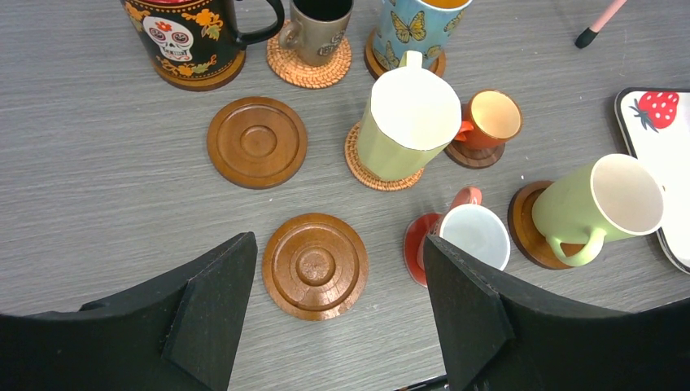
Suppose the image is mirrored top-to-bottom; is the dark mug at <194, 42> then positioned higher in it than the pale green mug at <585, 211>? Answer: no
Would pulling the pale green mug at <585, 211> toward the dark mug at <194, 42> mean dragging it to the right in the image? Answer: no
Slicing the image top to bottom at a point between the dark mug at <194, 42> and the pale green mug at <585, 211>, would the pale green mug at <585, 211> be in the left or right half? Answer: right
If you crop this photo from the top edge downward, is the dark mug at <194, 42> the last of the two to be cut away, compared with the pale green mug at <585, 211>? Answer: no
